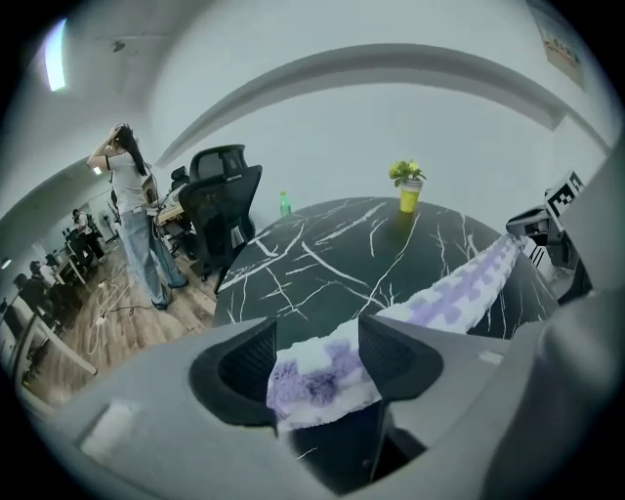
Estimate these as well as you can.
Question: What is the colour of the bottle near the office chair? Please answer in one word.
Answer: Green

Question: The point at 319,201 is less than 40 centimetres from camera, true?
Answer: no

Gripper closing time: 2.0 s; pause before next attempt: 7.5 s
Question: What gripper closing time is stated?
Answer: The stated gripper closing time is 2.0 s.

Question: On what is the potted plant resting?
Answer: The potted plant is resting on the dark table with white streaks.

Question: Say how far the point at 255,164 is from the black office chair seen at 223,195.
Answer: approximately 52.3 centimetres

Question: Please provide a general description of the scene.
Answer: The photo shows an indoor workspace viewed through a wide-angle lens, with a gripper holding a purple and white cloth over a dark, white-streaked table. A potted plant with yellow flowers stands on the table, and a black office chair is beside it. A person with raised arms stands on the left, with further people and furniture in the background.

Question: How far does the camera sit from the black office chair seen at 223,195?
Answer: approximately 67.6 centimetres

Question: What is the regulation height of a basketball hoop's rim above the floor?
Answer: 10 feet (3.05 metres)

